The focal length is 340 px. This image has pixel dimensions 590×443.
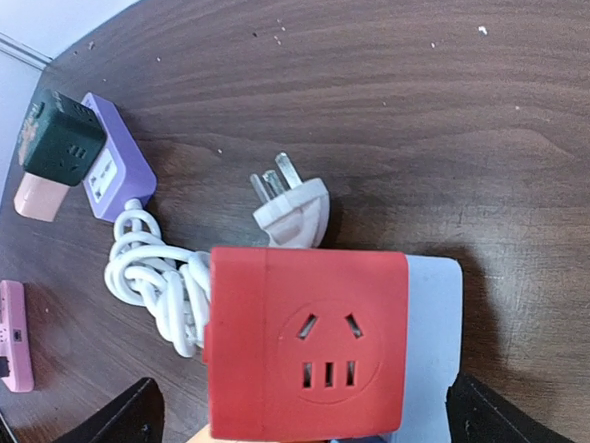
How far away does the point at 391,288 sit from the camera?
9.5 cm

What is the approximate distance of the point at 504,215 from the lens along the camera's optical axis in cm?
13.4

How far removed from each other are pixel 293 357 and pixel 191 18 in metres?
0.320

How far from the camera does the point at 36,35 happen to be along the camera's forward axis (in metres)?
0.470

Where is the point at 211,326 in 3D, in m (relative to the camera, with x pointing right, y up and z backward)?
(-0.023, -0.028, -0.087)

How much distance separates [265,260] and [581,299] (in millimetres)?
138

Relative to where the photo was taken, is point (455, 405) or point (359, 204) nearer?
point (455, 405)

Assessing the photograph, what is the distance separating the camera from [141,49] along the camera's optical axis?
314mm

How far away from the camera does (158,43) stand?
297mm

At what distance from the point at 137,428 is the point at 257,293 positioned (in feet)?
0.173

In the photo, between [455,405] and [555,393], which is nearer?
[455,405]

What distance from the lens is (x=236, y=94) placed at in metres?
0.224

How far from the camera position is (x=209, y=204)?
8.46 inches

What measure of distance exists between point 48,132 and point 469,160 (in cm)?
27.1

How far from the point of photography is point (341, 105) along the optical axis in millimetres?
184

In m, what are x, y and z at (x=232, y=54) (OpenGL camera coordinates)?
(-0.049, 0.128, -0.237)

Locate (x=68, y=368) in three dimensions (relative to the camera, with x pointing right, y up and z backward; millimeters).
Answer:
(-234, -151, -273)

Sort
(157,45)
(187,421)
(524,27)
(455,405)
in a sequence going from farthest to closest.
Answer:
(157,45) > (187,421) > (524,27) > (455,405)

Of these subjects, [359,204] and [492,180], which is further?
[359,204]

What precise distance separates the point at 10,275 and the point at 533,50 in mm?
664

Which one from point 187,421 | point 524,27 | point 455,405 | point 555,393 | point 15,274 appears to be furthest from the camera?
point 15,274

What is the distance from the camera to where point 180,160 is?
0.779 ft

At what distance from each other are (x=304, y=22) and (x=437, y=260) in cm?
18.8
